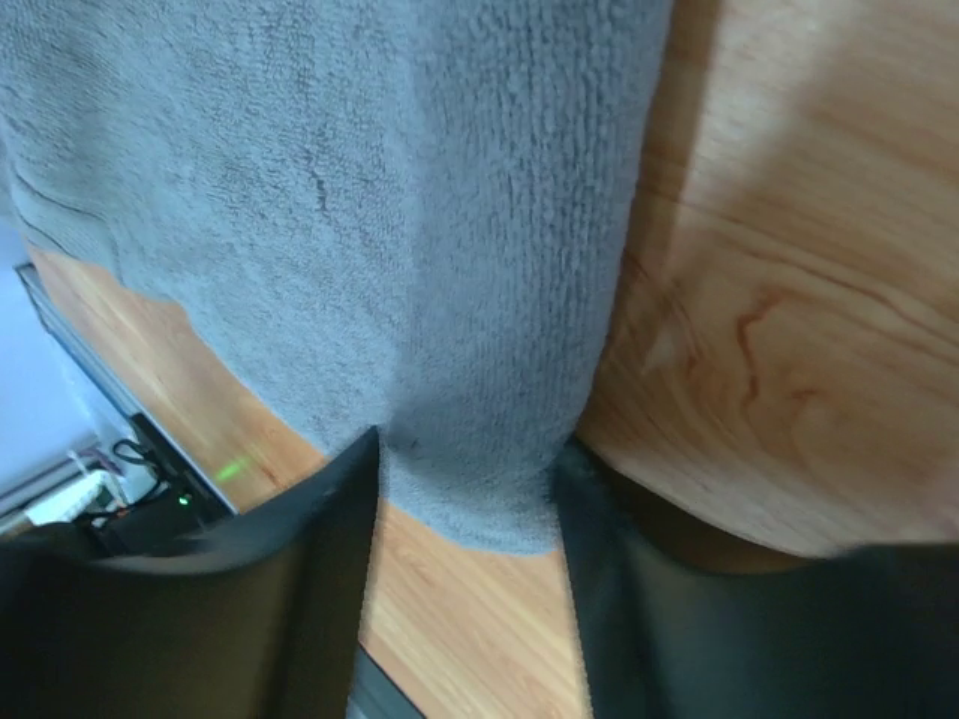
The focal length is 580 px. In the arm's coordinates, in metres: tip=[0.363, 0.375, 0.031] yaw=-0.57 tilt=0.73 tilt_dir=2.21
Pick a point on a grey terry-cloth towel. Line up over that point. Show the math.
Grey terry-cloth towel: pixel (375, 190)
Where the gripper would land: (468, 436)
Gap right in the picture ≈ -0.024 m
Gap up in the picture ≈ 0.060 m
Picture right, in the arm's axes = (cos(yaw), sin(yaw)) = (cos(-0.57), sin(-0.57)) = (0.842, -0.540)
Picture up, in the arm's axes = (-sin(yaw), cos(yaw)) = (0.540, 0.842)
Move = gap right * picture right + gap up * picture up = -0.024 * (0.842, -0.540) + 0.060 * (0.540, 0.842) = (0.012, 0.063) m
New position = tip + move = (0.363, 0.375) + (0.012, 0.063) = (0.375, 0.438) m
Length of the move = sqrt(0.012^2 + 0.063^2) = 0.064 m
Lined up before moving (within 0.02 m)? 0.064 >= 0.02, so no
